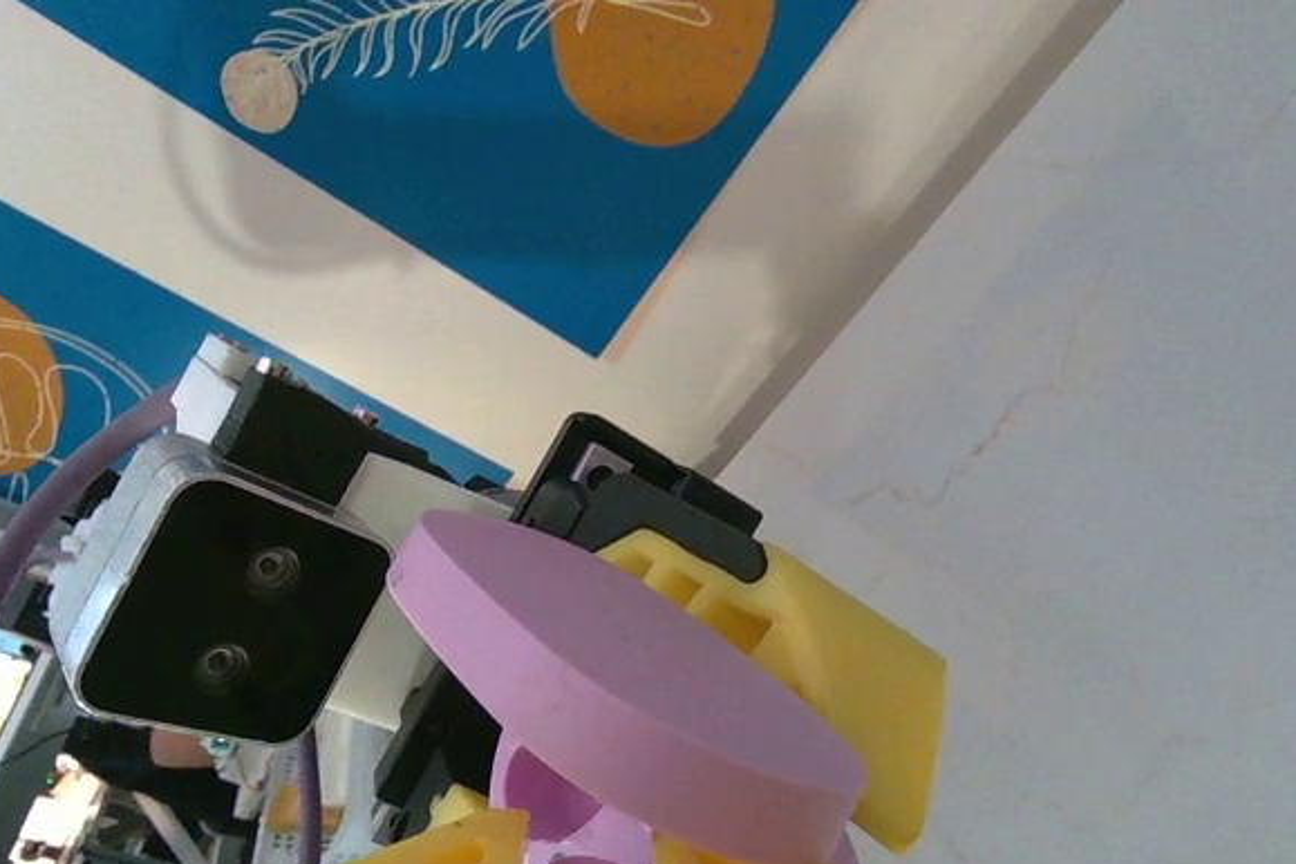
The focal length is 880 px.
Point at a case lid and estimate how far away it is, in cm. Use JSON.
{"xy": [618, 672], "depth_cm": 7.4}
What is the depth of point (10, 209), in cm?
59.6
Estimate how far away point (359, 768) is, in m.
0.902
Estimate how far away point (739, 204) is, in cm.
67.0
